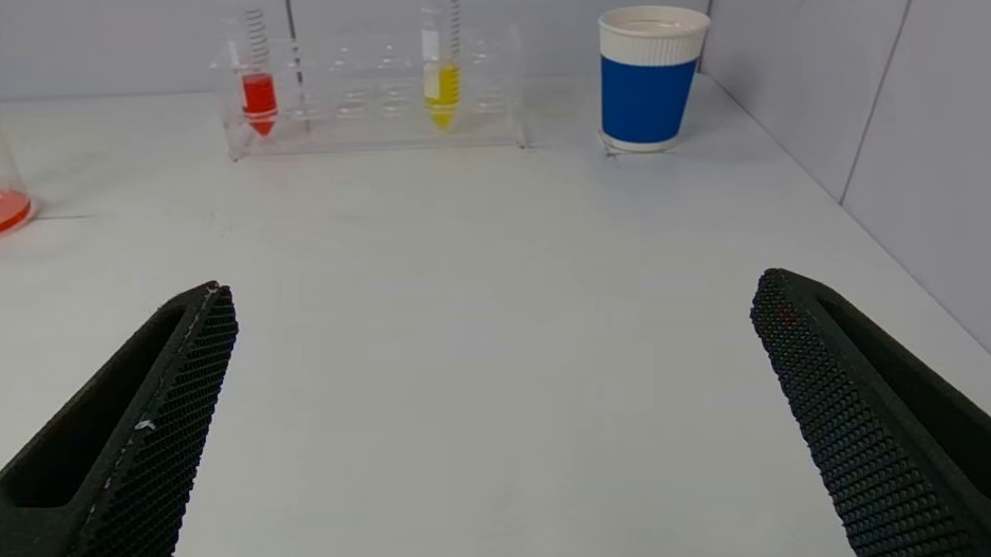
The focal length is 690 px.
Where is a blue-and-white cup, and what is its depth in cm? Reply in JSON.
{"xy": [673, 45], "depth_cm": 47.0}
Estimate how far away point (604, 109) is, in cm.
52.9
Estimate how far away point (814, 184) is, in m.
0.478
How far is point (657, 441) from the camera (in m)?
0.292
